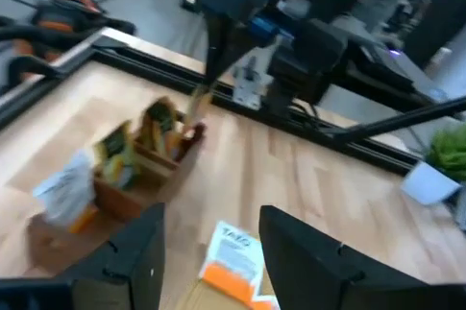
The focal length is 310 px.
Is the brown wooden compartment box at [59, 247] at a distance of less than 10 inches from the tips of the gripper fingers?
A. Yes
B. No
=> A.
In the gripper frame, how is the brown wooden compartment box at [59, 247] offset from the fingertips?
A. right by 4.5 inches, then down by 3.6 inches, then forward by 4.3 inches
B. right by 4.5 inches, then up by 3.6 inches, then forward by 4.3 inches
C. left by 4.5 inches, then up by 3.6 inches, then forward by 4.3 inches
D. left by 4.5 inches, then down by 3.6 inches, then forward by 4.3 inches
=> D.
